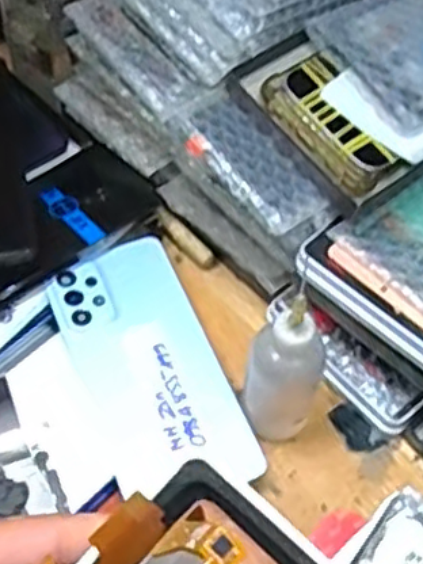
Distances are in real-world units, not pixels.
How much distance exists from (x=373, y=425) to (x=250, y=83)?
19.2 cm

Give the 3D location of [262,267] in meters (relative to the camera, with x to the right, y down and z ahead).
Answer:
(0.029, -0.008, 0.461)

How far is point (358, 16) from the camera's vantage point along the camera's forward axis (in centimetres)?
42.1

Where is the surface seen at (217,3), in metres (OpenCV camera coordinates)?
(0.003, -0.142, 0.413)

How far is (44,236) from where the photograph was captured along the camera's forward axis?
1.612ft

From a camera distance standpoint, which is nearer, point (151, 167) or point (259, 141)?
point (259, 141)

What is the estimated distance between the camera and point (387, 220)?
1.346 feet

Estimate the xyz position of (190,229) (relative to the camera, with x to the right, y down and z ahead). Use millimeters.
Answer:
(-12, -31, 481)

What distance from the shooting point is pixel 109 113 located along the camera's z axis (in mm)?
502

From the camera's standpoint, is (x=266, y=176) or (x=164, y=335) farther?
(x=164, y=335)

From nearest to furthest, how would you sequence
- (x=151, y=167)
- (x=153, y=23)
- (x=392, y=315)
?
(x=392, y=315)
(x=153, y=23)
(x=151, y=167)

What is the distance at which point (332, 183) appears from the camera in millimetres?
391

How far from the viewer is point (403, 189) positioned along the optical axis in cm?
41.9

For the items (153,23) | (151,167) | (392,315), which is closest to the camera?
(392,315)

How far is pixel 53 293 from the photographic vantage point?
0.455 metres

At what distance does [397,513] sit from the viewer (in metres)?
0.340

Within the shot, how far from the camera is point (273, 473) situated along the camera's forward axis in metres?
0.419

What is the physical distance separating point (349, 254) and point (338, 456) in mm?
107

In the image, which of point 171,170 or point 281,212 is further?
point 171,170

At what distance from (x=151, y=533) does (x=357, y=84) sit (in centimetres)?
25.1

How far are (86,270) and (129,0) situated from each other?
0.149 meters

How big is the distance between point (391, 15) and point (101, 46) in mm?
159

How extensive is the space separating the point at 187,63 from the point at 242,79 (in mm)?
30
